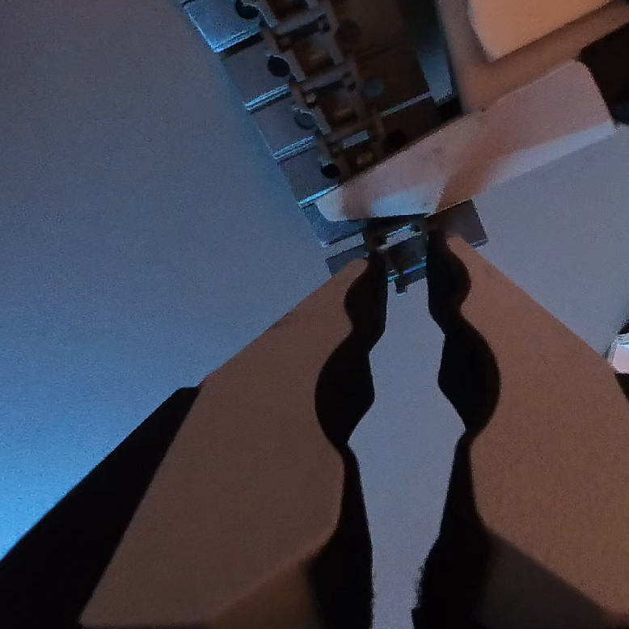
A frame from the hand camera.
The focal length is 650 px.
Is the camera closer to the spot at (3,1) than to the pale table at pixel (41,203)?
yes
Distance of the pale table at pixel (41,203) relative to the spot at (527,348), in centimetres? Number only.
10.2
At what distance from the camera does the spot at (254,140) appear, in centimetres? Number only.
15.5
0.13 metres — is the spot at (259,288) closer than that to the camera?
no
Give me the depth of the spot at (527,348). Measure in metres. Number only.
0.097
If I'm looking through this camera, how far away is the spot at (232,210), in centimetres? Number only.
16.2
